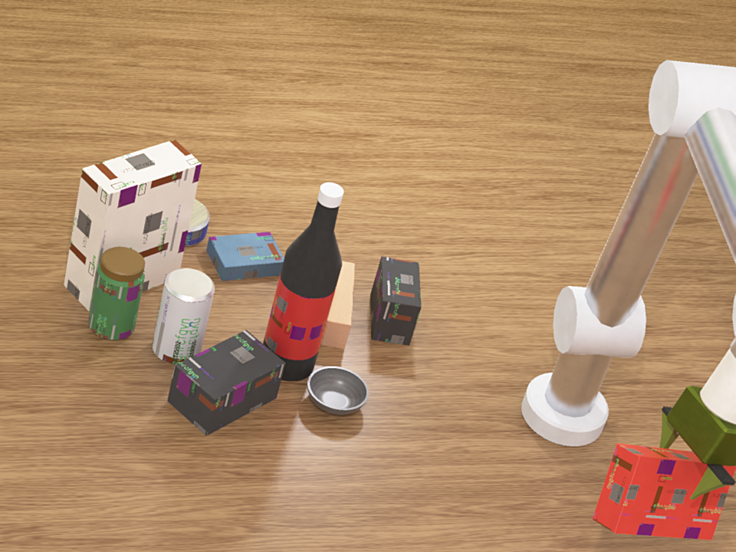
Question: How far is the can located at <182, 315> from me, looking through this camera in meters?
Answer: 2.52

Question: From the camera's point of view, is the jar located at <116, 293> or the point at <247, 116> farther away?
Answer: point at <247, 116>

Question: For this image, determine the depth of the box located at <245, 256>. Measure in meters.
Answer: 2.75

